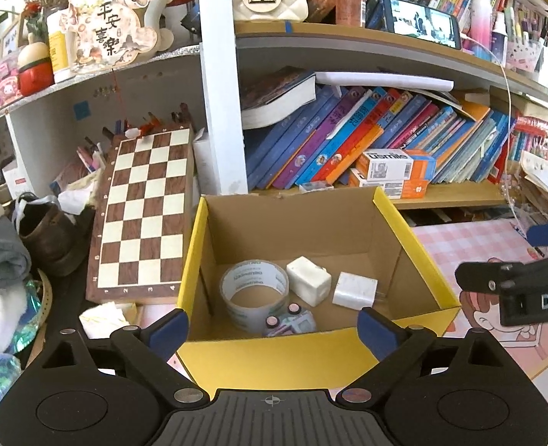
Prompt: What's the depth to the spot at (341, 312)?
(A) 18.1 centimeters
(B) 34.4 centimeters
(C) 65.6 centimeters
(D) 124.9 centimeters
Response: (B) 34.4 centimeters

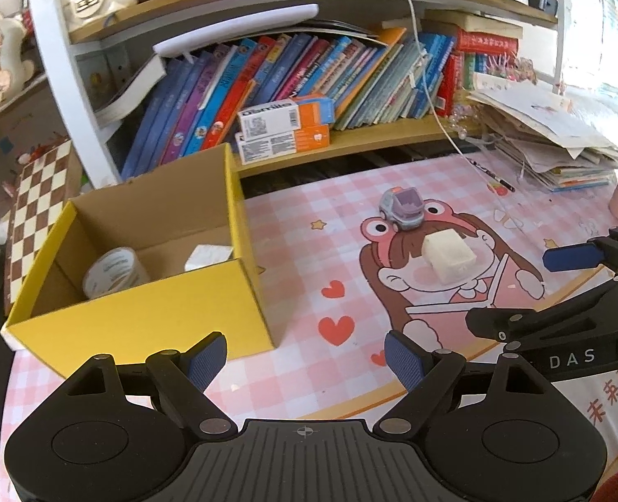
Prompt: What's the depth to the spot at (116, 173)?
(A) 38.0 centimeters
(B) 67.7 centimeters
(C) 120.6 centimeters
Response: (A) 38.0 centimeters

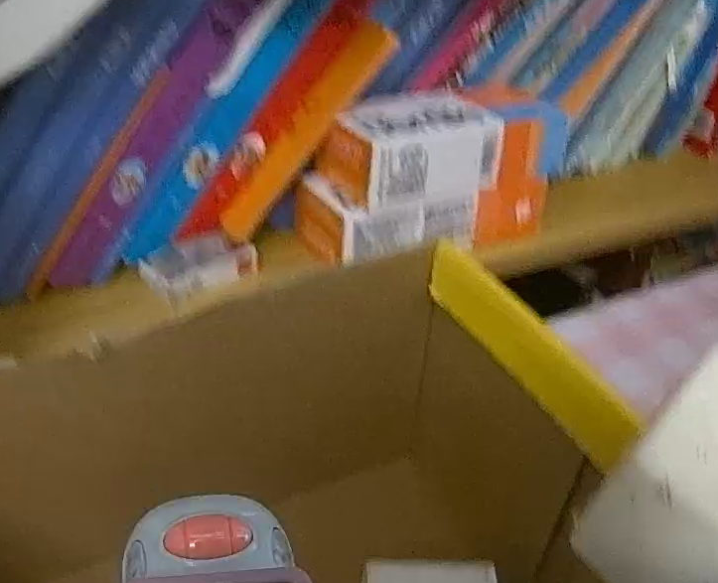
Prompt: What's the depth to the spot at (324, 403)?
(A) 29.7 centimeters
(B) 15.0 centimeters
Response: (A) 29.7 centimeters

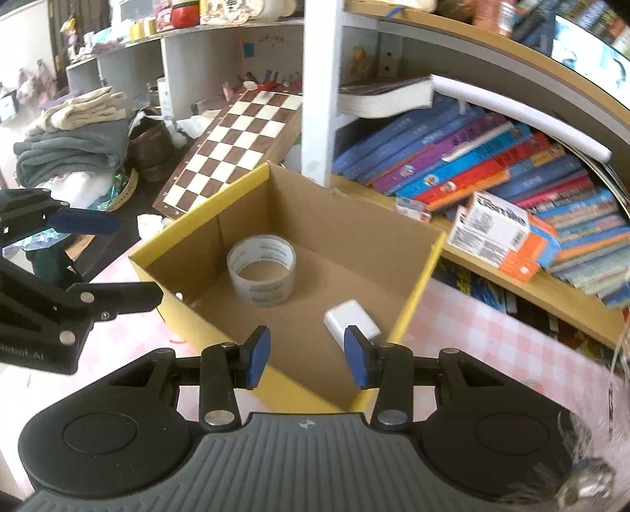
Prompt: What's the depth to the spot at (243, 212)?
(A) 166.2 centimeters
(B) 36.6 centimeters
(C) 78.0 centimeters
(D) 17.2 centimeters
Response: (B) 36.6 centimeters

